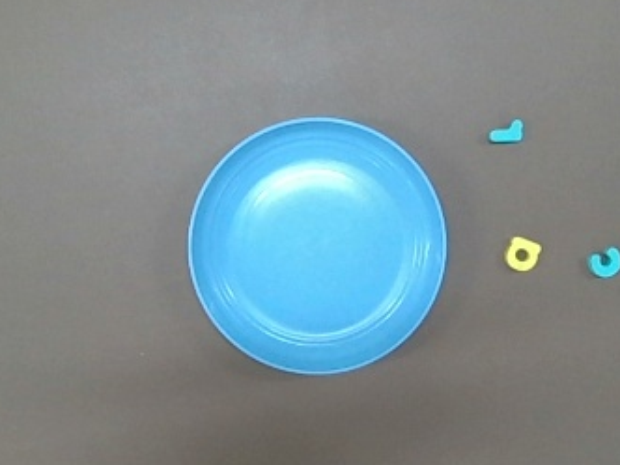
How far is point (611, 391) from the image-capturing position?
59.7 centimetres

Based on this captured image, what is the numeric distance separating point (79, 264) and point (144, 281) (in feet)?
0.18

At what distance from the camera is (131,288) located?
0.57m

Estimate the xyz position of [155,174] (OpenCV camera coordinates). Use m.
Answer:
(-0.121, -0.045, 0.570)

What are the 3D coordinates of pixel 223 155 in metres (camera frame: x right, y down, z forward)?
(-0.068, -0.060, 0.571)

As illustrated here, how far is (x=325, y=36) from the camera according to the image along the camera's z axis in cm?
56.8

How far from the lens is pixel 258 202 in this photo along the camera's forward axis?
22.32 inches

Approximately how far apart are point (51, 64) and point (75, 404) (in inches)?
10.68

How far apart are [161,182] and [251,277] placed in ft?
0.34

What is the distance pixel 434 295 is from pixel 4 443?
36.9cm

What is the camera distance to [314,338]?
0.57m

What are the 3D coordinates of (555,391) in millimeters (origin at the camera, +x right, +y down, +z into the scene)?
(202, 131, 595)

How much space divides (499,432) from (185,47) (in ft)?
1.31

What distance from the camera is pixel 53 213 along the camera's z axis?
569 millimetres

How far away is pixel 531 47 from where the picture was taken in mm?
575

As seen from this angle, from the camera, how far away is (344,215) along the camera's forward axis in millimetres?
571

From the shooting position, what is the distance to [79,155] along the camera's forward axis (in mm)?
567

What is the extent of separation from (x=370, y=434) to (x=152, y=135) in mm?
299
